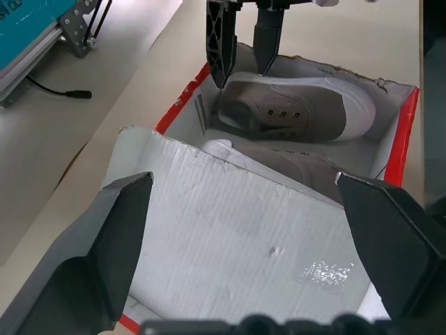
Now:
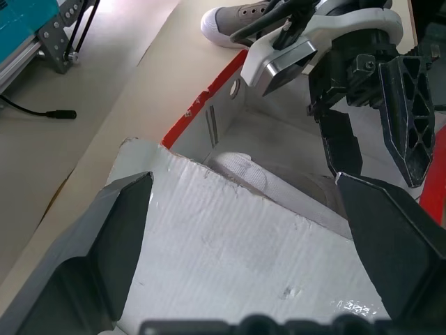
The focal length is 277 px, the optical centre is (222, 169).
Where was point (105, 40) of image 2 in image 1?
[121, 27]
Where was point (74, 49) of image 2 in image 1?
[92, 35]
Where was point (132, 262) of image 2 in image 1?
on the gripper
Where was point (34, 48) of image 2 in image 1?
[56, 34]
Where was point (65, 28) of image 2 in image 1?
[84, 16]
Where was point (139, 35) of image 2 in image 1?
[153, 22]
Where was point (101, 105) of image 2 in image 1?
[114, 88]
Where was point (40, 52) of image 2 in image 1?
[62, 37]
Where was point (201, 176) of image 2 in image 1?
[192, 156]
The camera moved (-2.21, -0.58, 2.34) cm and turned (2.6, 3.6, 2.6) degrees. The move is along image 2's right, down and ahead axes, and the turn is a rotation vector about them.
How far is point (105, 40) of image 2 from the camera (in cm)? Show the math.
Match in image 1: (121, 27)
Lens distortion: small
Without the rotation = (121, 27) rotated by (-2.6, -3.6, -2.6) degrees = (97, 44)
Parallax in x = 97 - 105 = -8 px, too small to triangulate
Estimated depth ≈ 41.8 cm
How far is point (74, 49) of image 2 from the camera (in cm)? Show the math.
Match in image 1: (92, 35)
Lens distortion: small
Without the rotation = (92, 35) rotated by (-2.6, -3.6, -2.6) degrees = (67, 53)
Parallax in x = 67 - 74 = -7 px, too small to triangulate
Estimated depth ≈ 39.0 cm
